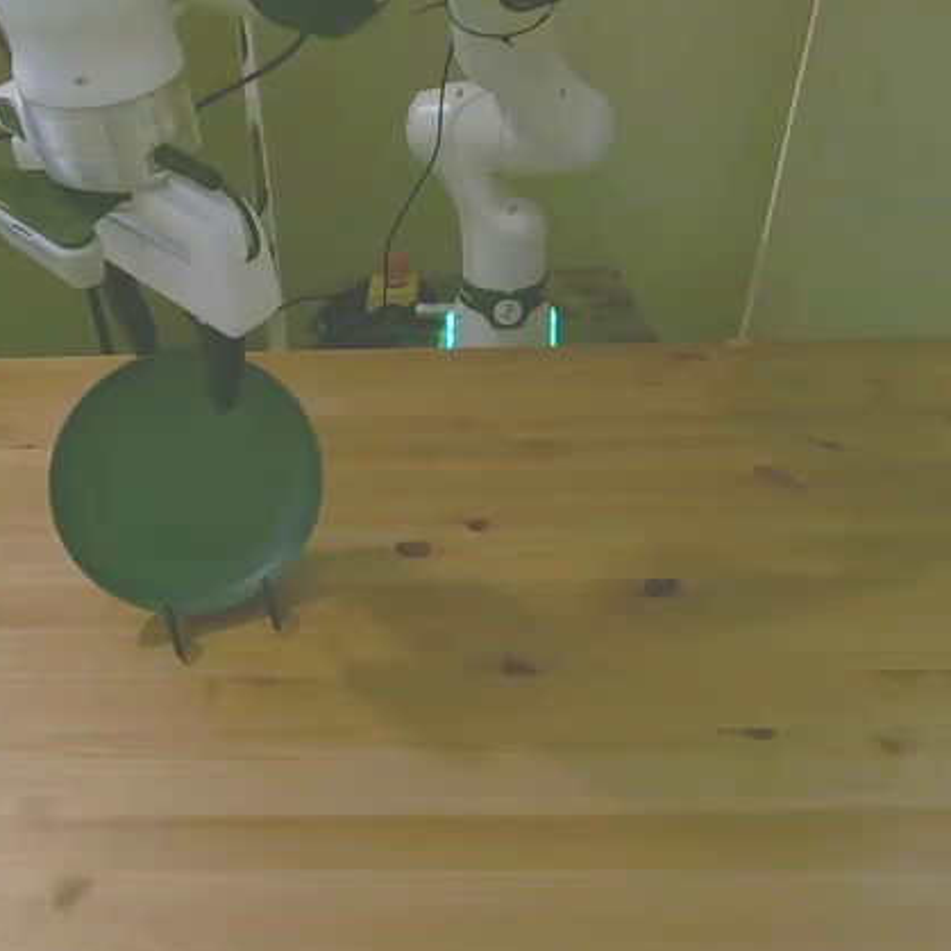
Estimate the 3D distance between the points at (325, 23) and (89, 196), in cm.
15.8
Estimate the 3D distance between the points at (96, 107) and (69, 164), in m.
0.037
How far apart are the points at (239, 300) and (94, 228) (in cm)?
12.7
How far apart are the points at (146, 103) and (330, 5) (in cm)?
10.2
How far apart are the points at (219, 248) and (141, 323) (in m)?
0.188
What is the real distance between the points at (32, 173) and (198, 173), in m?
0.166
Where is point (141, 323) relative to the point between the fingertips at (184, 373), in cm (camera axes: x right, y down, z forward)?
-3.1, -3.5, 0.2
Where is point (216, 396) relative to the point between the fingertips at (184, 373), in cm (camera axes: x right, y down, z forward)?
3.0, 1.7, -4.2
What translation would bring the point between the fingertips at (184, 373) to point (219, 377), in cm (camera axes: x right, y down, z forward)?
3.3, 0.5, -5.3
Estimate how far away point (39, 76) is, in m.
0.423
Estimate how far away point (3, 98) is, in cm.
48.7
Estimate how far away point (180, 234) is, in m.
0.463
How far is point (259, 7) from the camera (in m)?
0.445
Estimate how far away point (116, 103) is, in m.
0.434
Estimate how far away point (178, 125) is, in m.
0.460
